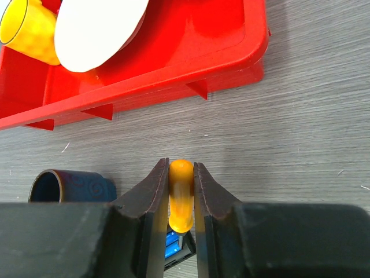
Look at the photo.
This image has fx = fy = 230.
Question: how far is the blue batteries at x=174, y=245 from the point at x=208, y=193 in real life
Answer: Approximately 16.0 centimeters.

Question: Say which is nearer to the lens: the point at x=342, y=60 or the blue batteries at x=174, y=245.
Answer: The point at x=342, y=60.

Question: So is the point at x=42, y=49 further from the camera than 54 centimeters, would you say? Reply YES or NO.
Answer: NO.

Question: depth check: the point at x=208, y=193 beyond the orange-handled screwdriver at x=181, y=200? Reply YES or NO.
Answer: NO.

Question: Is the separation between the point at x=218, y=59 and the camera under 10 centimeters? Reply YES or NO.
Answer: NO.

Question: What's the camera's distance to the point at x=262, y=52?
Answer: Approximately 15.3 centimeters.

